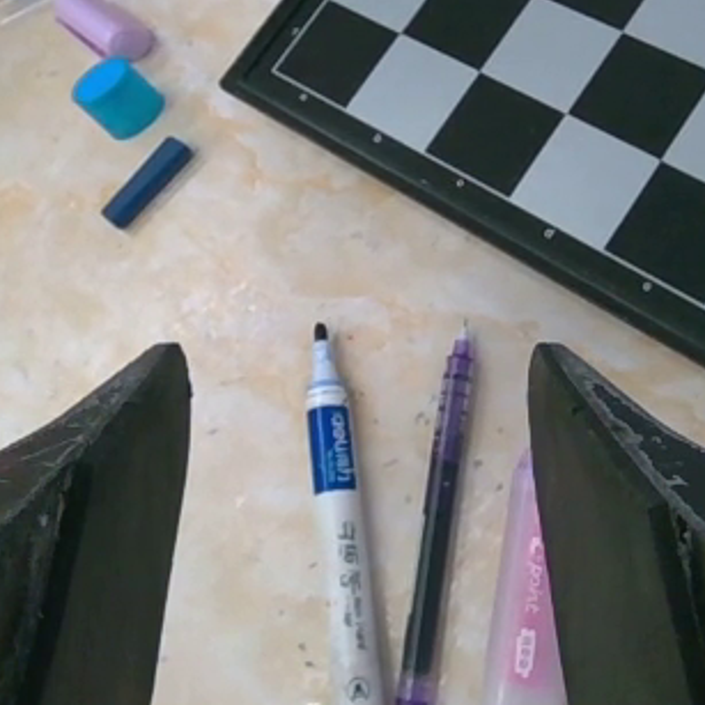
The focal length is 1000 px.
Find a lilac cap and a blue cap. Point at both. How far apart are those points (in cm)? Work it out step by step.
Lilac cap: pixel (111, 31), depth ≈ 40.3 cm
Blue cap: pixel (118, 97), depth ≈ 38.4 cm
Difference across the image ≈ 3.1 cm
Depth difference = 40.3 - 38.4 = 1.9 cm
Straight-line distance = sqrt(difference across the image^2 + depth difference^2) = sqrt(3.1^2 + 1.9^2) = 3.6 cm
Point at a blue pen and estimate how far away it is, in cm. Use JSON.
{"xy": [327, 419], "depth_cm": 32.4}
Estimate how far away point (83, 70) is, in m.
0.427
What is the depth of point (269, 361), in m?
0.353
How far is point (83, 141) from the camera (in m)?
0.412
